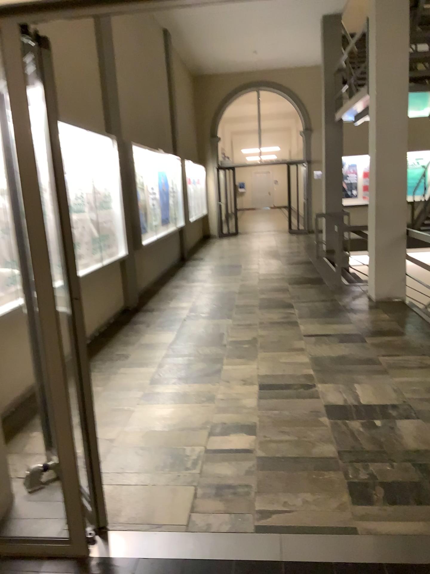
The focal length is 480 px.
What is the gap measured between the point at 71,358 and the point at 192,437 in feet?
3.90

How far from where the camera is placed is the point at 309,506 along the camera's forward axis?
2205 mm

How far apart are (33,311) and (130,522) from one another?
3.56 feet

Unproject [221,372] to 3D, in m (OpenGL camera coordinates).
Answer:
(0.06, -0.75, -3.90)

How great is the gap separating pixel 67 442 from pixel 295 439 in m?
1.40

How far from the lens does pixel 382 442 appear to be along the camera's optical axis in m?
2.72

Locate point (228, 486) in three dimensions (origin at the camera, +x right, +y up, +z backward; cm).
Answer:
(7, -104, -240)

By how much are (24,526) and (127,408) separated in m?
1.22

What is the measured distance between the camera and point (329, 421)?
299 cm

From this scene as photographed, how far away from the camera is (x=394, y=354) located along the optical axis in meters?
4.04

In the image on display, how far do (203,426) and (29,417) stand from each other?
1.30m

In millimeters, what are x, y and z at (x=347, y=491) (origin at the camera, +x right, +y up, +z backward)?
(642, -1014, -2299)

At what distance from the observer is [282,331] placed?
476 cm

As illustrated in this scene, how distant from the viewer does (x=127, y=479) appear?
249cm

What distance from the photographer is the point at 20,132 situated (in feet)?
5.67

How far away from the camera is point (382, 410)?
3.09m

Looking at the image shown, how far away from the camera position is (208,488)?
2.40 m
